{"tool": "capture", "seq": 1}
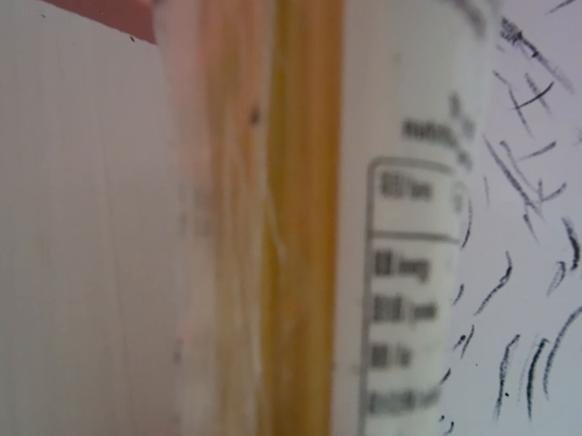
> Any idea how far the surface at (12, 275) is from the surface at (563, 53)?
10.9in
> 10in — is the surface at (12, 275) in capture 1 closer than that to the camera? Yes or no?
yes
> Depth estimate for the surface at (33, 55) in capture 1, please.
5.9in
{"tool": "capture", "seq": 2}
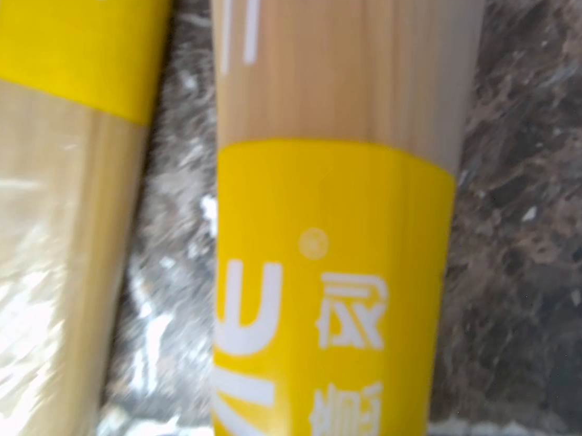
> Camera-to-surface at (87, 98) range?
4.2in
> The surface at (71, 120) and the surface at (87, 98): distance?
0.3in
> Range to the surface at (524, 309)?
4.0in
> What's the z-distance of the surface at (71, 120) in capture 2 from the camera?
4.2in
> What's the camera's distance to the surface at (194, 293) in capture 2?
4.9in
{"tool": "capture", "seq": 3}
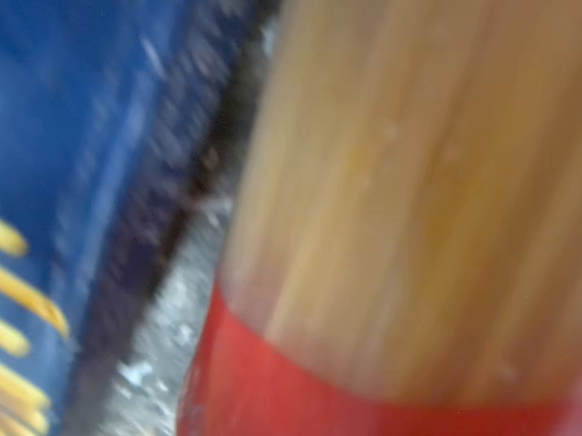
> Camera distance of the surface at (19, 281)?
2.2in
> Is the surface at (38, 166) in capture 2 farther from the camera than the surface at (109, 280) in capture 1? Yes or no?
no
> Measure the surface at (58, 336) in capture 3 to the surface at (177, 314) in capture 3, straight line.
1.4in
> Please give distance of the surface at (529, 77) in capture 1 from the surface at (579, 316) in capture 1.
5.3in
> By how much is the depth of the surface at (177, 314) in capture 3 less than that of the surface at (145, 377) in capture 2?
1.4in
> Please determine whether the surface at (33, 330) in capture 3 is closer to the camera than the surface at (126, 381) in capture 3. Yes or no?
yes
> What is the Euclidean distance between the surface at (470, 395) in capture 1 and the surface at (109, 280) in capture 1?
9.1in
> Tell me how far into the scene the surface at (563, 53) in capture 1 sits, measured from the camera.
7.9in
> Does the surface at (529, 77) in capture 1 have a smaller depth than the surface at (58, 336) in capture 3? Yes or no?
no
